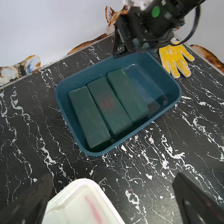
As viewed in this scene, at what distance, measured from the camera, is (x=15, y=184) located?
1.128ft

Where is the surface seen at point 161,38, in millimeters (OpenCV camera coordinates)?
(93, -129, 232)

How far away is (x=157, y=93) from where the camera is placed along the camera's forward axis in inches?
17.88

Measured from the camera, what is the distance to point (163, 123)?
1.387 feet

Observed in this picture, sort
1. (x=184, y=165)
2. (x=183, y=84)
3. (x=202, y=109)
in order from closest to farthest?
(x=184, y=165) → (x=202, y=109) → (x=183, y=84)

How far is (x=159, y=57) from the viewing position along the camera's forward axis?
537 millimetres

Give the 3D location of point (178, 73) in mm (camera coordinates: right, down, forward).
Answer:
(270, -147, 500)

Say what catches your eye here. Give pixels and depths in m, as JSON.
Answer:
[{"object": "blue storage box", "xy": [134, 132], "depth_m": 0.332}, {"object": "white storage box", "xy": [81, 183], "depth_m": 0.290}, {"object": "yellow glove", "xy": [176, 58], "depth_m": 0.529}]

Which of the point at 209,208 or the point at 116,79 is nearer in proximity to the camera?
the point at 209,208

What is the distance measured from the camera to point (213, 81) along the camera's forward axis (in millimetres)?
496

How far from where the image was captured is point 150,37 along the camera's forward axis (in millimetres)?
224

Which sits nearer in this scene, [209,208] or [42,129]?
[209,208]

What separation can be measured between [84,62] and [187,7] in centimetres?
41.5

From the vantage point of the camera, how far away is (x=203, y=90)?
478 mm

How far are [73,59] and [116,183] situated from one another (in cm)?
46.0

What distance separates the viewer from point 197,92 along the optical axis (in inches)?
18.67

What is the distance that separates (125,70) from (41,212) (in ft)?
1.551

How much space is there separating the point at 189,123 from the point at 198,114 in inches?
2.13
